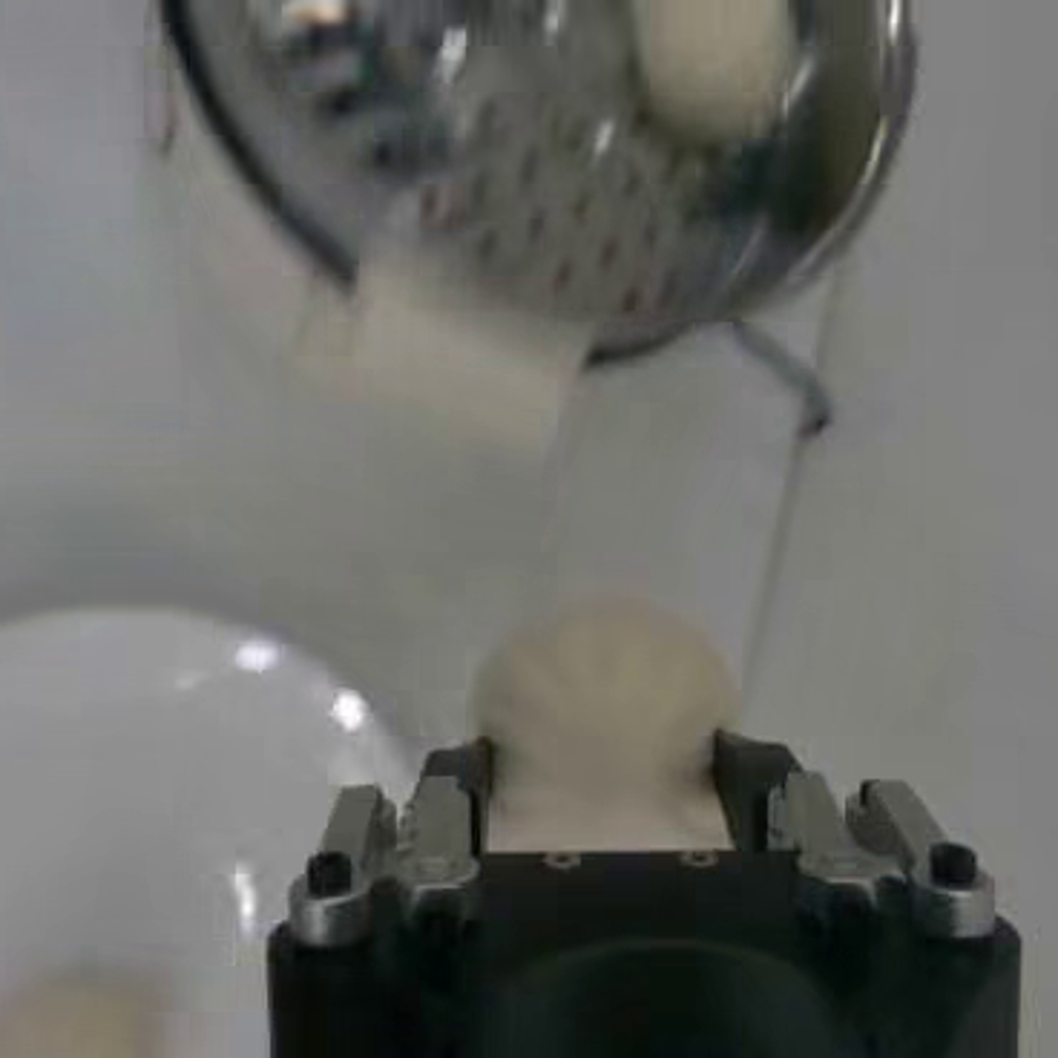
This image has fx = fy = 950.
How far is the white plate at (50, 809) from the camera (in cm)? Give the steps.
Physical size: about 16.3 cm
Edges: (41, 619), (41, 973)
Apparent size = 973 - 619 = 354 px
Depth = focal length * physical size / apparent size = 950 * 16.3 / 354 = 43.7 cm
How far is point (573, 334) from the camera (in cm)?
33.4
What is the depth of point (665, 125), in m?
0.419
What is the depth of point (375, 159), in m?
0.358
